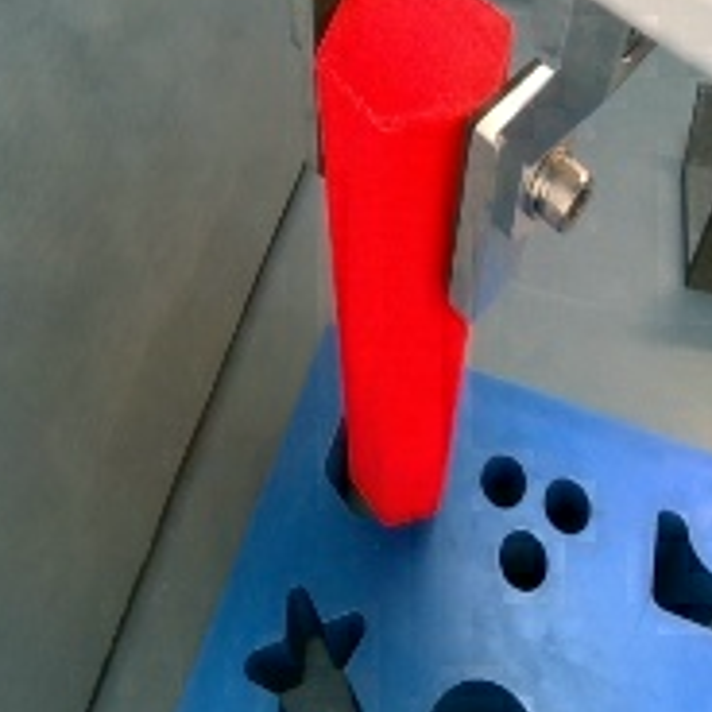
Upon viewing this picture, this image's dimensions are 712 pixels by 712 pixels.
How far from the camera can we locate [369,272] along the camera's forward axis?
0.469ft

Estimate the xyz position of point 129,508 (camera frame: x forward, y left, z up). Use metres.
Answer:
(0.296, 0.109, -0.055)

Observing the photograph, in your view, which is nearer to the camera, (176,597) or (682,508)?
(682,508)

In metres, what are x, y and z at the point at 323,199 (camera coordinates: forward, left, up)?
(0.407, 0.022, 0.079)

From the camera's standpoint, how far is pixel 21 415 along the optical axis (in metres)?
0.27

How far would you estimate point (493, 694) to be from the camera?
8.97 inches

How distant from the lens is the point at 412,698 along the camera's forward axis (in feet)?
0.72

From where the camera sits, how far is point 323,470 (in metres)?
0.26

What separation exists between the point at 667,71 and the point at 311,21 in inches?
16.47

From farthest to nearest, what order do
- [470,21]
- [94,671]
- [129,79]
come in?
1. [129,79]
2. [94,671]
3. [470,21]

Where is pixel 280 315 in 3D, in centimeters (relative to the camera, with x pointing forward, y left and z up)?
(36.6, 4.5, 1.9)

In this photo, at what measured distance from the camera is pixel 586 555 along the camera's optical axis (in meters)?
0.24

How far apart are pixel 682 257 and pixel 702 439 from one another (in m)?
0.10

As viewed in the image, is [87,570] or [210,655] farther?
[87,570]

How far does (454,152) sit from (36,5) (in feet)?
0.92

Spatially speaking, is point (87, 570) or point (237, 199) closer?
point (87, 570)

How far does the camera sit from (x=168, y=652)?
0.28 metres

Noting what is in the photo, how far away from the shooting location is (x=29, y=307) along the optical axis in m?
0.28

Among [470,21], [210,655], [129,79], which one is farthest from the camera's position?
[129,79]

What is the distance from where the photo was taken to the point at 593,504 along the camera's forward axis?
0.25 meters

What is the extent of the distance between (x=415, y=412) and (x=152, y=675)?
178mm

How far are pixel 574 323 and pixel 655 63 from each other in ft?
0.69

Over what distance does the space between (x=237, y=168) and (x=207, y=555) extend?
0.18 meters
